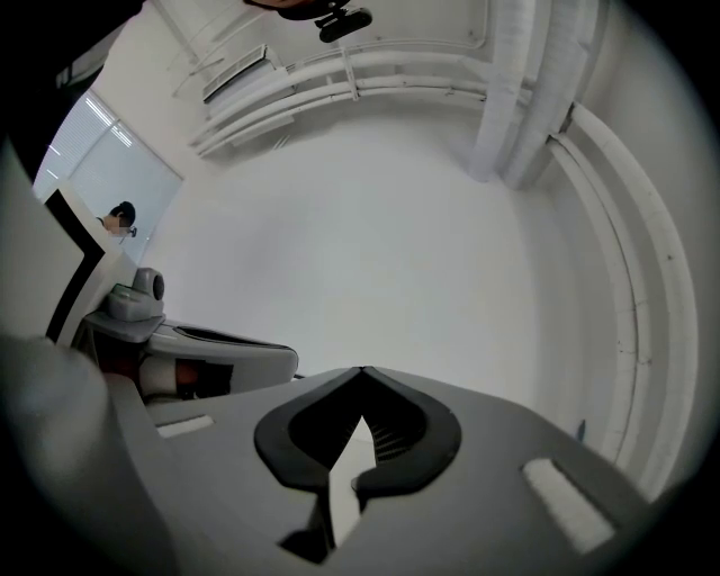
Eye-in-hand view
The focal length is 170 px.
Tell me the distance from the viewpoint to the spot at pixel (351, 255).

It's 73.3 cm away.

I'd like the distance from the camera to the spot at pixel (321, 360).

That's 62.2 cm.

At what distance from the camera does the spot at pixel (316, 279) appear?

Its depth is about 73.1 cm.

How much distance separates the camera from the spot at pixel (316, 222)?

It's about 83.1 cm away.

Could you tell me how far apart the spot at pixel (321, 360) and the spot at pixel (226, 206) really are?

About 142.4 cm.

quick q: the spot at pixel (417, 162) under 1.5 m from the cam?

Yes.

